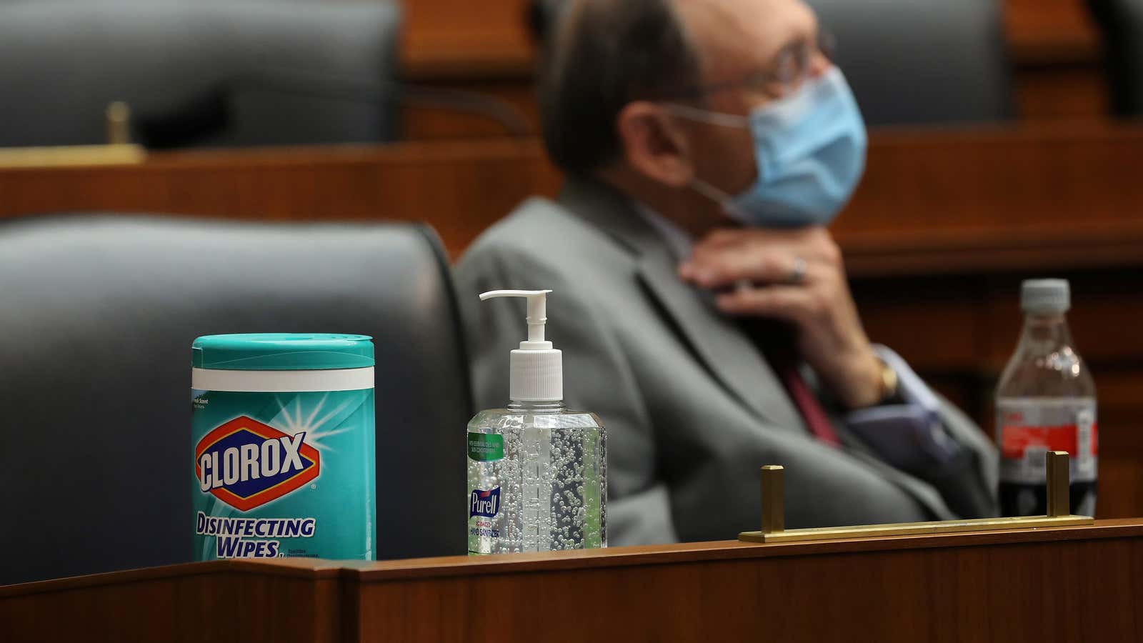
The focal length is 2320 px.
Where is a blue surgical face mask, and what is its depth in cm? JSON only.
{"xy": [796, 154], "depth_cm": 199.6}
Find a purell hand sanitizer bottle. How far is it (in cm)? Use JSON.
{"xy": [536, 458], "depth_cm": 132.5}
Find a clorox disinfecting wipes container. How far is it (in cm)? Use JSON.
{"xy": [283, 446], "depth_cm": 125.5}
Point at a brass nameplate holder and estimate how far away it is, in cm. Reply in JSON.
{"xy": [937, 526], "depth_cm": 123.9}
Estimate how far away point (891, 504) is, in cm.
186.3
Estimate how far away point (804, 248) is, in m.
2.04
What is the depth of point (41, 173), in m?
2.63
